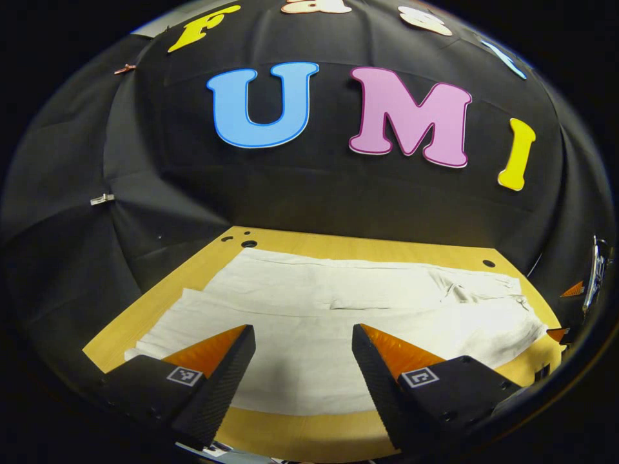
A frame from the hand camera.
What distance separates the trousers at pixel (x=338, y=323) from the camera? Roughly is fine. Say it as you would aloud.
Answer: Three hundred thirty-nine millimetres
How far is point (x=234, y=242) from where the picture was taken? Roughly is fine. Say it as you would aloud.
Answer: Six hundred seventy-five millimetres
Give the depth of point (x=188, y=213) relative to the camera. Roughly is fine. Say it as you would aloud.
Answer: Seven hundred eleven millimetres
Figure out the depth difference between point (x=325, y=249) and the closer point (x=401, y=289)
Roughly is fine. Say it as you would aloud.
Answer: Two hundred twenty-eight millimetres
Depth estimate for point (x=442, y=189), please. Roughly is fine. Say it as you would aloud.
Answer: Four hundred ninety-one millimetres
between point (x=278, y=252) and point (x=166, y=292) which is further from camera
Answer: Point (x=278, y=252)
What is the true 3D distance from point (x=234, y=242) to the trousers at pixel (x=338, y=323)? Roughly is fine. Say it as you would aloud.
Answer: Four hundred eighty millimetres
